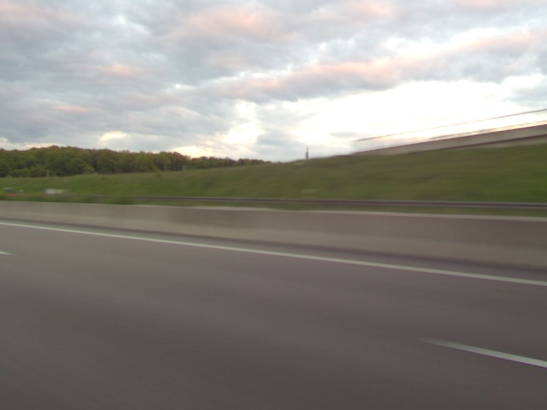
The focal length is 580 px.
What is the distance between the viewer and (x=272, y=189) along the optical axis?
50.2 metres

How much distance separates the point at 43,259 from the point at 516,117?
33996 mm

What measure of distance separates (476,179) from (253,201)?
1968cm

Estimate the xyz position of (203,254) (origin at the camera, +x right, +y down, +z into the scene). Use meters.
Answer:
(-1.49, 1.04, 13.05)

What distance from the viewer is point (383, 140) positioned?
4687 centimetres

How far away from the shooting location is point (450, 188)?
121 feet

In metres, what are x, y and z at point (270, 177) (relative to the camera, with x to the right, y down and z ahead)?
(-0.22, -2.45, 52.83)

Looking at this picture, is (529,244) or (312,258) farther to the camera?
(312,258)

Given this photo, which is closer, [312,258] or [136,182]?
[312,258]

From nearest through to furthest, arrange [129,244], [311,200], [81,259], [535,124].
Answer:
[81,259] < [129,244] < [535,124] < [311,200]

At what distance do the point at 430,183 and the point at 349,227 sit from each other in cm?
2761

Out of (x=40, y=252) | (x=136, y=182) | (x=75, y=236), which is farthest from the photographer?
(x=136, y=182)

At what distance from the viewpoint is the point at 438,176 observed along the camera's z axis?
39.0m

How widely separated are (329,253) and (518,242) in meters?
4.13

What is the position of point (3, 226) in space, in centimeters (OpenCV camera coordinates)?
(-1055, 81, 2449)

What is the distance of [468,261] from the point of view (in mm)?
10191

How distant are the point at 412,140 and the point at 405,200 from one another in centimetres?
846

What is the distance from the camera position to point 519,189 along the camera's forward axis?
32751 mm

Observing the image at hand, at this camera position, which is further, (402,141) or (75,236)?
(402,141)

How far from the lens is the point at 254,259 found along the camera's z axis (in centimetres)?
1190

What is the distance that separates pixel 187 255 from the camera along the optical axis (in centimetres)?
1295

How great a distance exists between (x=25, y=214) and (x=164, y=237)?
1188 cm

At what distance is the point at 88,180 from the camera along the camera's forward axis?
8098 centimetres
